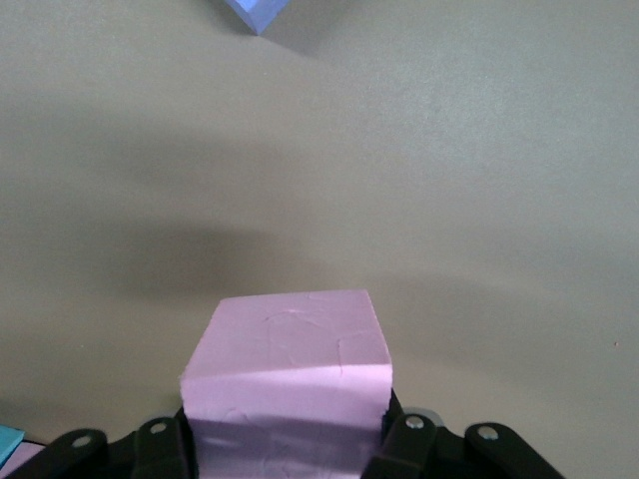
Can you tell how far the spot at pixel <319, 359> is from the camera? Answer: 0.117 m.
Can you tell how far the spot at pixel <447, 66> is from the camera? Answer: 0.281 m.
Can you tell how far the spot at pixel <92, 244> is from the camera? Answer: 0.310 m.
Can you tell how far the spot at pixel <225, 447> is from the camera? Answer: 0.120 m.
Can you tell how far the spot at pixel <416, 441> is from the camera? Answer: 0.103 m.
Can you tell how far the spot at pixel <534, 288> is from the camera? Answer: 0.334 m.
